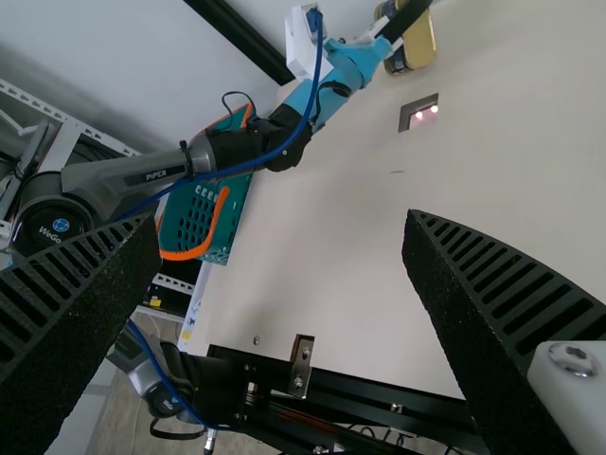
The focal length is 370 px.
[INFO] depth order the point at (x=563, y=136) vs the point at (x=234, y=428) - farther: point at (x=234, y=428)
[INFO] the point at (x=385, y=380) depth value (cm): 42.5
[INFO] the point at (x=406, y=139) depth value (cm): 54.3
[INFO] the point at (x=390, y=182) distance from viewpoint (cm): 53.3
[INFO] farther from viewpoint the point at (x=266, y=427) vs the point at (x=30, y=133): point at (x=30, y=133)
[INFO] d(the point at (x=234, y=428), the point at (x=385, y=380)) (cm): 27.7
